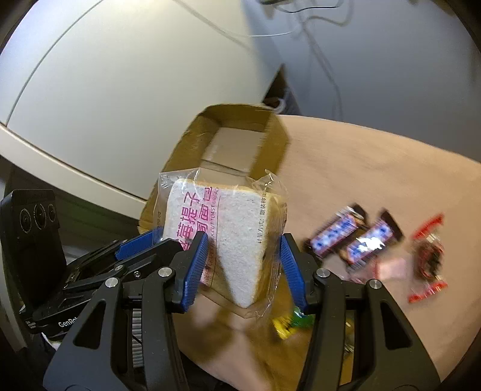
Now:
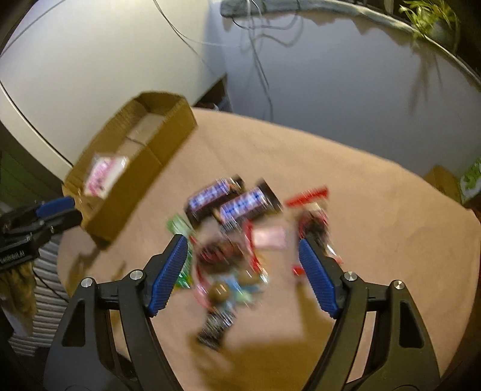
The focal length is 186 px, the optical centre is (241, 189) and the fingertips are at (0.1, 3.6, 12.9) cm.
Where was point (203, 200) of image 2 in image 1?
[329, 241]
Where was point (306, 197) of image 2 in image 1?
[426, 227]
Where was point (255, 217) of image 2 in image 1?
[381, 253]
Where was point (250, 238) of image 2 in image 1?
[376, 274]
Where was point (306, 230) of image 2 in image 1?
[425, 261]
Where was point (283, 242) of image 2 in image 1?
[403, 273]
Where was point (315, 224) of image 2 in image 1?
[434, 255]
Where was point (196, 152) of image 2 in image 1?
[298, 174]
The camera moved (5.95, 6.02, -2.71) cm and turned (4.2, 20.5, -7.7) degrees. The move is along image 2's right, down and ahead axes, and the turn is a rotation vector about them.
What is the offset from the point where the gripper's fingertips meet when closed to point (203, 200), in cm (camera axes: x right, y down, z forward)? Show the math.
Same point in image 1: (329, 241)
Lens distortion: too large to triangulate
Depth ~ 21.3 cm
Right of the camera = (x - centre x) * depth / focal length = (203 - 241) * 21.3 / 186 = -4.4 cm
Down from the camera = (y - centre y) * depth / focal length = (200 - 189) * 21.3 / 186 = 1.3 cm
From the fingertips = (right, down, depth) - fingertips = (-4.4, 1.3, 21.3) - (0.1, 3.6, 12.9) = (-4.5, -2.3, 8.4) cm
Between the fingers? no
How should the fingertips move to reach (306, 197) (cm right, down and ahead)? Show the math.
Same point in image 1: (426, 227)
Lens distortion: too large to triangulate
Depth ~ 19.1 cm
Right of the camera ~ 7.0 cm
Down from the camera ~ 0.8 cm
From the fingertips = (right, down, depth) - fingertips = (7.0, 0.8, 19.1) - (0.1, 3.6, 12.9) = (6.9, -2.8, 6.2) cm
Between the fingers? no
